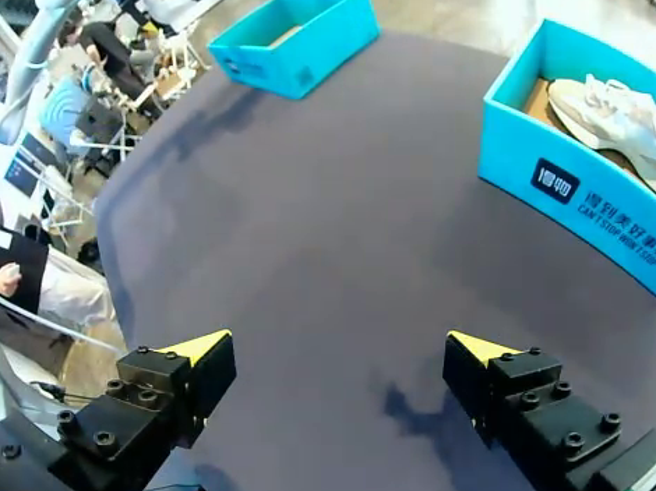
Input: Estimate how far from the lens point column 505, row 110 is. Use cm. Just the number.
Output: 24
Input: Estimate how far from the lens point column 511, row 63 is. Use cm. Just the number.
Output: 26
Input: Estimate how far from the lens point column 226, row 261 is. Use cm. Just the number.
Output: 47
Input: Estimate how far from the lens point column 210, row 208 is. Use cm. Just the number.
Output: 54
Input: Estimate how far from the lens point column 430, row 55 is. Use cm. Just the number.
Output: 51
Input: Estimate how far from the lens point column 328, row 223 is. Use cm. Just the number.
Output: 43
